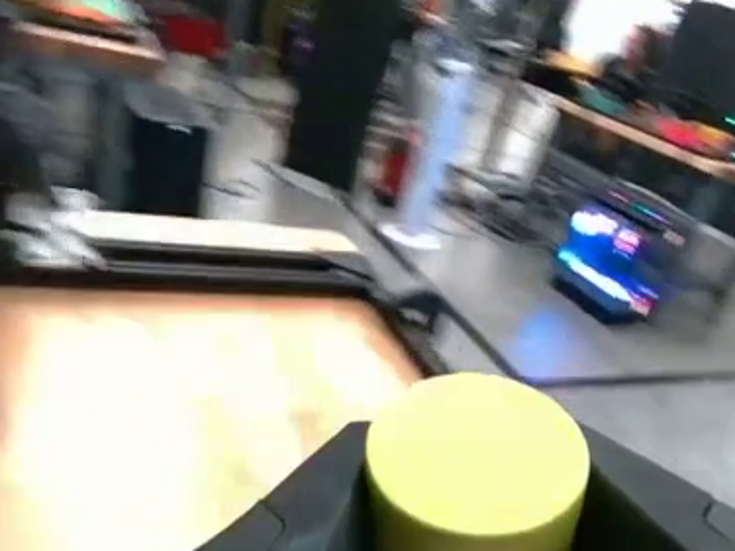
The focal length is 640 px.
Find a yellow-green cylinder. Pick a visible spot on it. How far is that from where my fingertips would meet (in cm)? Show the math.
Where the fingertips would meet: pixel (457, 465), depth ≈ 10.9 cm
Yellow-green cylinder: pixel (477, 448), depth ≈ 8.2 cm
Forward = object depth - fingertip depth = 8.2 - 10.9 = -2.7 cm
Right of the fingertips ≈ 0.0 cm
Down from the fingertips ≈ -0.7 cm
Total distance = √(forward² + right² + down²) = √((-2.7)² + 0.0² + (-0.7)²) = 2.8 cm
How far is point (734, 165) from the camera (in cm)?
325.6
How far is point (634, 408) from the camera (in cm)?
261.5
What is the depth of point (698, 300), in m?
3.87
